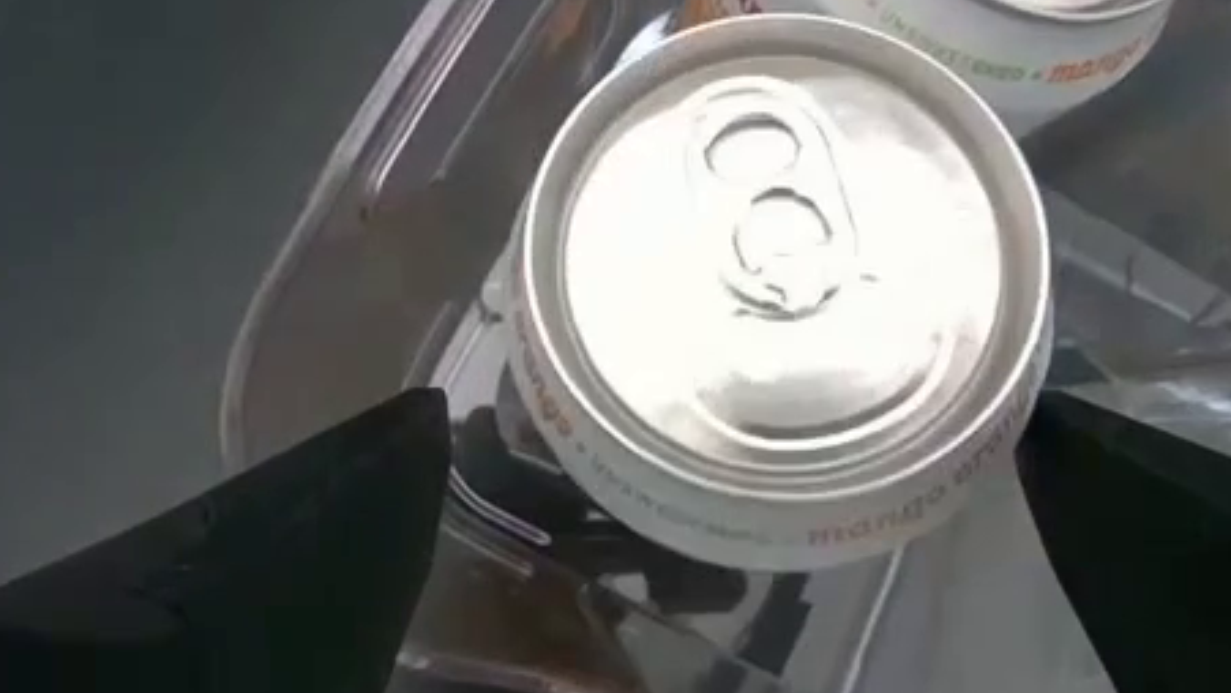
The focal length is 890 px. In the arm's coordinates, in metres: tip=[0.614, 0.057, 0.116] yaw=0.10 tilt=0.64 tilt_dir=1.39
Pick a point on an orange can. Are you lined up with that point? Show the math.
Orange can: at (779, 287)
Where the gripper would land if it went straight down: (753, 430)
Offset right in the picture ≈ -0.002 m
Offset up in the picture ≈ 0.013 m
Picture right, in the arm's axes = (cos(yaw), sin(yaw)) = (cos(0.10), sin(0.10)) = (0.995, 0.100)
Picture up, in the arm's axes = (-sin(yaw), cos(yaw)) = (-0.100, 0.995)
Move = offset right × picture right + offset up × picture up = -0.002 × (0.995, 0.100) + 0.013 × (-0.100, 0.995) = (-0.003, 0.013) m
Goal = tip + move = (0.614, 0.057) + (-0.003, 0.013) = (0.611, 0.070) m
Distance to move = √((-0.003)² + 0.013²) = 0.013 m
Lined up (within 0.02 m)? 0.013 < 0.02, so yes
